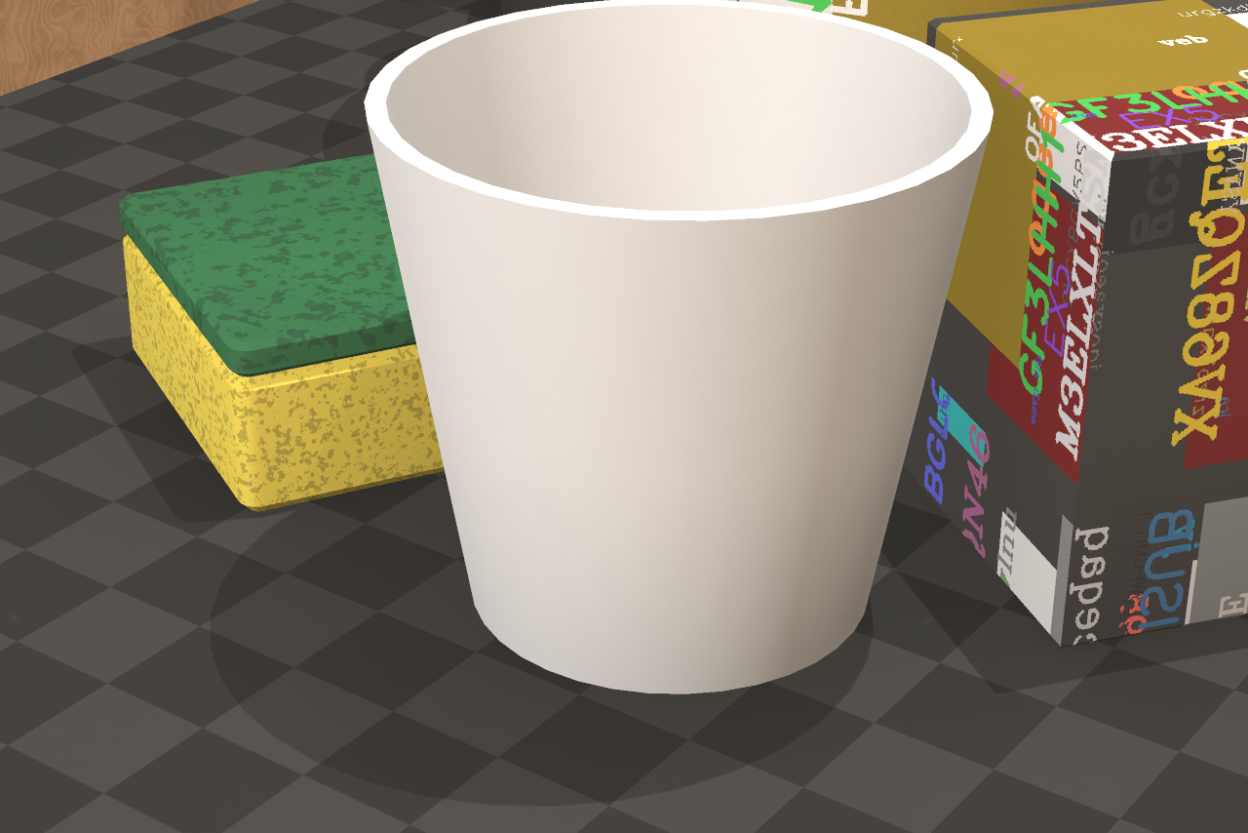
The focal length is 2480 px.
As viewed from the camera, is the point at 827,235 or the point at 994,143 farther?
the point at 994,143

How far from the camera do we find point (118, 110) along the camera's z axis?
56.3 cm

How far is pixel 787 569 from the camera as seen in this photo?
0.347 metres

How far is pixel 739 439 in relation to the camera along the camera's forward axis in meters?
0.330

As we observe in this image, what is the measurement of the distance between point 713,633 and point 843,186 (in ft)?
0.248

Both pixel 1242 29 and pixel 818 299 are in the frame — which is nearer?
pixel 818 299

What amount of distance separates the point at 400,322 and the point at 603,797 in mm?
96

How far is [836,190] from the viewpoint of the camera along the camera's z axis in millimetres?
381

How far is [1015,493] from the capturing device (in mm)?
373

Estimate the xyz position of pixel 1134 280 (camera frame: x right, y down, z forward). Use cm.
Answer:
(7.0, -1.9, 34.0)

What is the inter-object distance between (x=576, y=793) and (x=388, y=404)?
9.1 cm

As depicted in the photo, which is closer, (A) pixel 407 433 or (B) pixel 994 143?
(B) pixel 994 143

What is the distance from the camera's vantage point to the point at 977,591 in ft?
1.253

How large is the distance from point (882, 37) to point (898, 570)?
8.2 centimetres

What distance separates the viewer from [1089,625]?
1.198ft

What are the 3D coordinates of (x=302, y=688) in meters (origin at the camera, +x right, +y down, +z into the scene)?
(-0.046, 0.039, 0.357)

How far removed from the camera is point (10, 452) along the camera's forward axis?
420 millimetres
